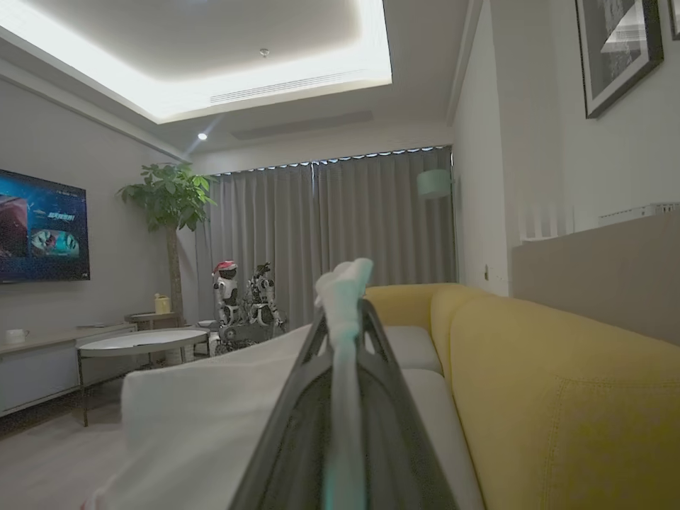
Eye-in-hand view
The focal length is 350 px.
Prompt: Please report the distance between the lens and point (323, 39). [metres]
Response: Maybe 2.70 m.

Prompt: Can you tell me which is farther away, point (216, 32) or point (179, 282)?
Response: Point (179, 282) is further.

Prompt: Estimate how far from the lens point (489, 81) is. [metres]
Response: Roughly 1.94 m from the viewpoint.

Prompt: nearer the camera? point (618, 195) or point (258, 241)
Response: The closer one is point (618, 195).

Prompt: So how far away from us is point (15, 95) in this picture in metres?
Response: 2.44 m from the camera.

